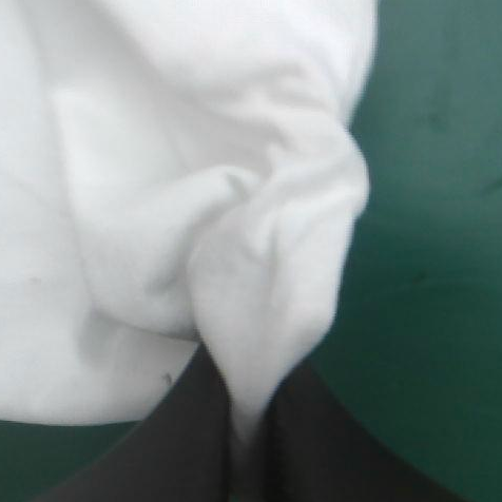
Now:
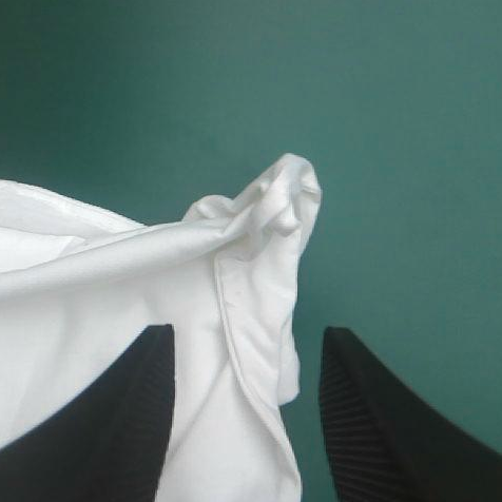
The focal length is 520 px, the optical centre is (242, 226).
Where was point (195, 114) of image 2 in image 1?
out of view
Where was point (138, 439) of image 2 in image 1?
on the gripper
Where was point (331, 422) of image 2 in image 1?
on the gripper
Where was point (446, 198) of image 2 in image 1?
out of view
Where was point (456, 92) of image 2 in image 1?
out of view
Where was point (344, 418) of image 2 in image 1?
on the gripper
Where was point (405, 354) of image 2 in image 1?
out of view
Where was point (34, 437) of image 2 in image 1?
on the gripper
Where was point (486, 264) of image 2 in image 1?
out of view
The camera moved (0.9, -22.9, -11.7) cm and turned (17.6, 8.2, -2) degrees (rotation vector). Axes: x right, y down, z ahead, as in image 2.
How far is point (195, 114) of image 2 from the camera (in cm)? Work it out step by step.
Same point in image 1: out of view, so can't triangulate
Estimated depth ≈ 26.9 cm
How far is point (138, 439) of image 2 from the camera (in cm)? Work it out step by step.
Same point in image 1: it moves with the camera, so can't triangulate
Estimated depth ≈ 8.7 cm
